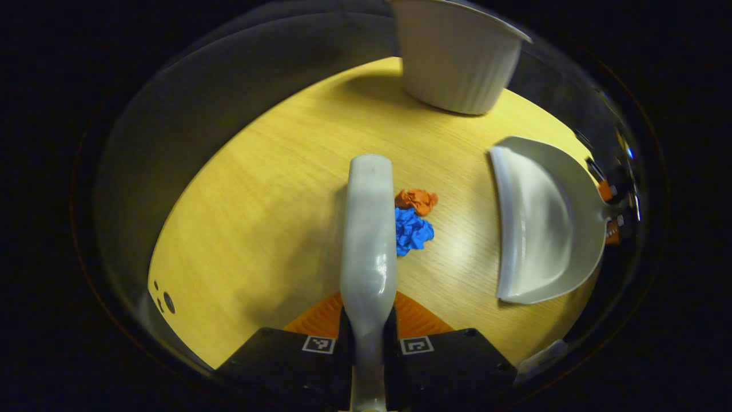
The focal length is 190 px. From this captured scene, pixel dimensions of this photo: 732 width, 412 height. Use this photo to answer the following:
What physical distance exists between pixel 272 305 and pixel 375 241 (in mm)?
134

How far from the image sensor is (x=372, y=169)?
0.454 ft

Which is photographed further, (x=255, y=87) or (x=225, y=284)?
(x=255, y=87)

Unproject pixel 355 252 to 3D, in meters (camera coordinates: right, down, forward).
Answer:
(-0.006, 0.030, 0.112)

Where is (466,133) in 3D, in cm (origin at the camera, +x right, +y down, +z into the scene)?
(13.8, -11.9, 20.4)

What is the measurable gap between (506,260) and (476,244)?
0.04m

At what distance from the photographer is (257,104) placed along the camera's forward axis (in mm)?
247

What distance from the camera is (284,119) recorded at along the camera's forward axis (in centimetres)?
25.8

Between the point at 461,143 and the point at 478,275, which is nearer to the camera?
the point at 478,275

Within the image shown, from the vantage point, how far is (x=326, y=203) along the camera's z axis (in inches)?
7.19

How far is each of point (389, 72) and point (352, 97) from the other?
0.499 ft

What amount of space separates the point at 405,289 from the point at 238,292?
179mm

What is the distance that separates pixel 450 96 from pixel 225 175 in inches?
14.16

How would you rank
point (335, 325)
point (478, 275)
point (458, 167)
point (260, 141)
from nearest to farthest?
point (335, 325)
point (478, 275)
point (458, 167)
point (260, 141)

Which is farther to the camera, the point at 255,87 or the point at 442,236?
the point at 255,87

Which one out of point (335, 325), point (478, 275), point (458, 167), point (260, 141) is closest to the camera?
point (335, 325)

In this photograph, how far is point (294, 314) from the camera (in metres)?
0.14

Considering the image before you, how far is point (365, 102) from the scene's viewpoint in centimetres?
25.0

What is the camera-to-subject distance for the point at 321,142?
221 millimetres

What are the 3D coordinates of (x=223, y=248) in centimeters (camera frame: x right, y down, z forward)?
(-17.3, 5.3, 17.0)

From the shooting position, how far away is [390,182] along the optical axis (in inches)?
5.44

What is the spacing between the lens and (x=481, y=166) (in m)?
0.18

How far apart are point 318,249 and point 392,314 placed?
9.5 cm
